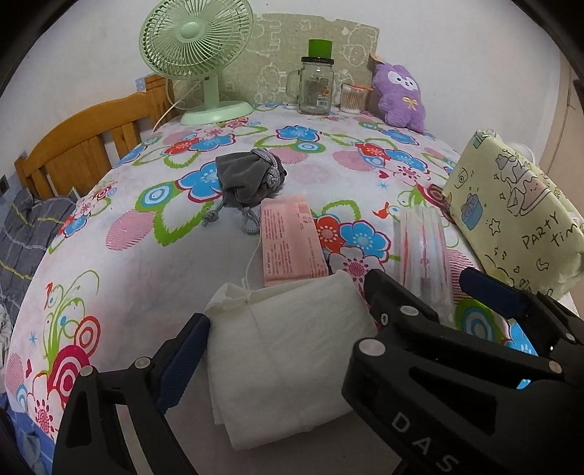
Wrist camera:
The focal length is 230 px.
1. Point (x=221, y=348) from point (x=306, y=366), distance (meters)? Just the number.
0.041
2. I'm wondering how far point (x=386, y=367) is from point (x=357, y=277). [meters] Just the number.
0.095
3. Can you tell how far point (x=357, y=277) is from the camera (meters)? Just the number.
0.142
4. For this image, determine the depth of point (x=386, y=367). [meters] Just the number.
0.050
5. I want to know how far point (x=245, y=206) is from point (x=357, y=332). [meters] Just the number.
0.136
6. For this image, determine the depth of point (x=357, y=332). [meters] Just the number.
0.099
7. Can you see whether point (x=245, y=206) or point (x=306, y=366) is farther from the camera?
point (x=245, y=206)
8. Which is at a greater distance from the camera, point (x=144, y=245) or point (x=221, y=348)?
point (x=144, y=245)
